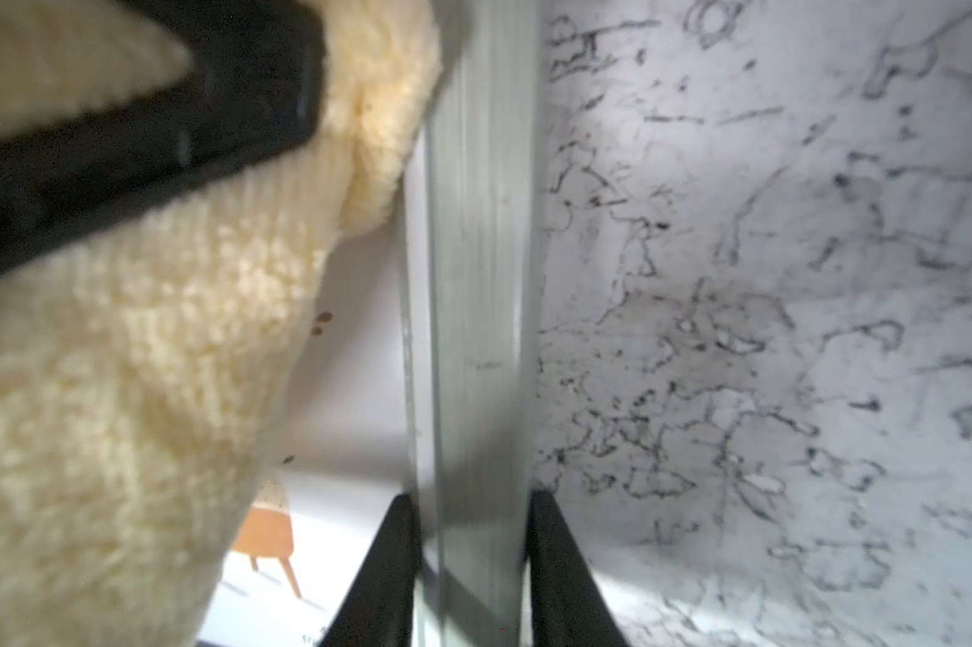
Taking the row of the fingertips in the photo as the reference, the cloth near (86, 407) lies above it.
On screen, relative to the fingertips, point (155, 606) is lower.
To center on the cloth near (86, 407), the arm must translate left.
